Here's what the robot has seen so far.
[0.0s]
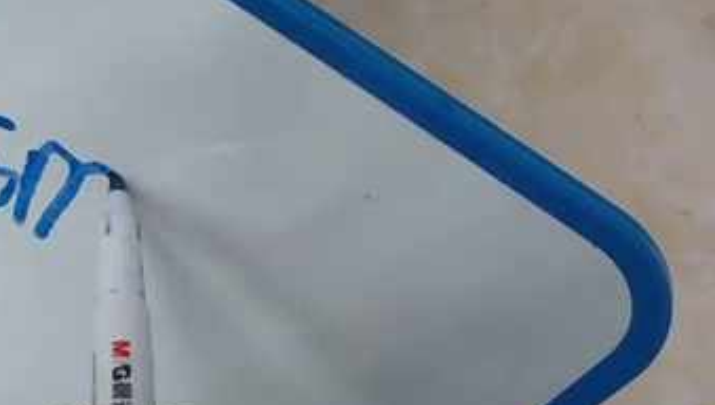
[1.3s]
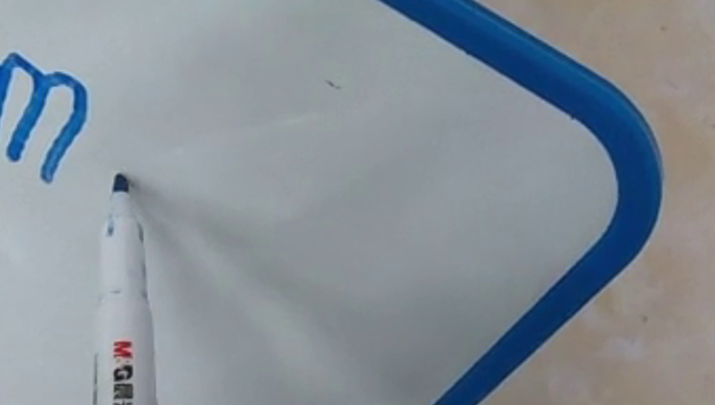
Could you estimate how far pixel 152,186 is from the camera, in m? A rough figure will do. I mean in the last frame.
Pixel 152,186 sits about 0.18 m away.

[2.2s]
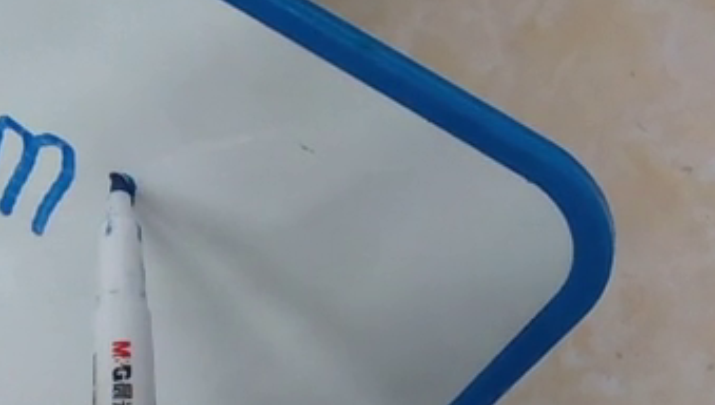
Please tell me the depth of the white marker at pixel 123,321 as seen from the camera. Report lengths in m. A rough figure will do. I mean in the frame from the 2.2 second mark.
About 0.13 m.

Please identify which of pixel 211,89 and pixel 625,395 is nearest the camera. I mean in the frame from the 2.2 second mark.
It looks like pixel 211,89 is nearer.

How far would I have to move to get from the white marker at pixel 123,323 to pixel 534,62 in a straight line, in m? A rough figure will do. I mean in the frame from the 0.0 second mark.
Estimated: 0.23 m.

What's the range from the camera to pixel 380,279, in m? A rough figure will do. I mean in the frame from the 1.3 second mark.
Around 0.17 m.

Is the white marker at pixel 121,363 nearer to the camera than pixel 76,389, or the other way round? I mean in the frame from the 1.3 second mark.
I'd say the white marker at pixel 121,363.

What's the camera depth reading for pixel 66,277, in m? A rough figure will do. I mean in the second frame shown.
It's 0.21 m away.

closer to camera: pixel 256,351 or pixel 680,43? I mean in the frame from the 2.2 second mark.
Pixel 256,351 is closest.

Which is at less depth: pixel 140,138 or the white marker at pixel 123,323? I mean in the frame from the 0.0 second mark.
It looks like the white marker at pixel 123,323 is nearer.

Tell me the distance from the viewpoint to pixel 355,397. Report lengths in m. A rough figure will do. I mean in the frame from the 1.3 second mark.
Close to 0.19 m.

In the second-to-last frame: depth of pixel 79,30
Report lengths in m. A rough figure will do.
Pixel 79,30 sits about 0.17 m away.

